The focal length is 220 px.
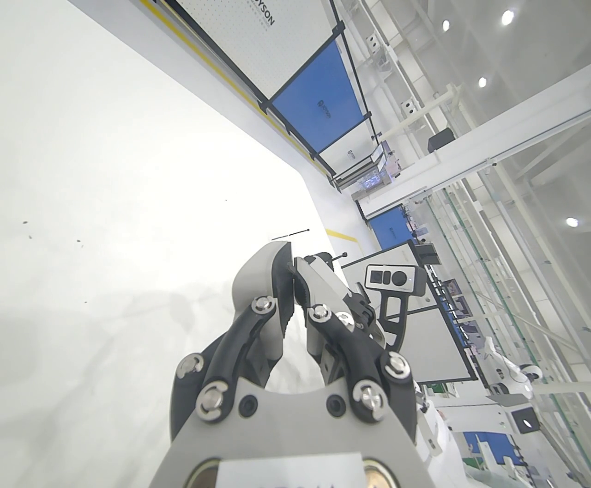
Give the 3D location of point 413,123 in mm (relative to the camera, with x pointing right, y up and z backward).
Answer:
(2415, 2718, -4160)

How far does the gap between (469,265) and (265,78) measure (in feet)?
15.721

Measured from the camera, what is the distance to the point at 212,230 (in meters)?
0.287

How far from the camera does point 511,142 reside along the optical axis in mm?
2603

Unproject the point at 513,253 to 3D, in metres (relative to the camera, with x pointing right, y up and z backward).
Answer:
(4.138, 0.101, -3.826)

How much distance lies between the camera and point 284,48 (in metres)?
1.731

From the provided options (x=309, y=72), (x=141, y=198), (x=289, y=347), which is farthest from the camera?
(x=309, y=72)

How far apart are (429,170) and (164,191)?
4427 millimetres

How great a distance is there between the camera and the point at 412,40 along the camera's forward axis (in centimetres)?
396.9

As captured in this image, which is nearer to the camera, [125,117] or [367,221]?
[125,117]

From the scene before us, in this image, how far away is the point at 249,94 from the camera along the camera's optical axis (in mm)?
2026

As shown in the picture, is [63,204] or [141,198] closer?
[63,204]

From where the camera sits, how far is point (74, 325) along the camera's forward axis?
144 mm

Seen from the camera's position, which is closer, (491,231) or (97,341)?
(97,341)

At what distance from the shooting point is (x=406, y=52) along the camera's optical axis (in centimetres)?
409.5

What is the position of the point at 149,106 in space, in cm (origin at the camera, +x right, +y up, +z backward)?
(-19.5, 20.5, -27.9)

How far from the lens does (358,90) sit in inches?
99.88

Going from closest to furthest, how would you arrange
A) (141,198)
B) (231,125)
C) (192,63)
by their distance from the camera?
(141,198), (231,125), (192,63)

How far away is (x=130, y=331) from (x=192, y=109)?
36.4 cm

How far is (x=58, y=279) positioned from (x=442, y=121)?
562.7 cm

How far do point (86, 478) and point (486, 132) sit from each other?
4.307m

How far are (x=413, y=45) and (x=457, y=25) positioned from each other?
1.040m

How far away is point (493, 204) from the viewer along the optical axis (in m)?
3.895
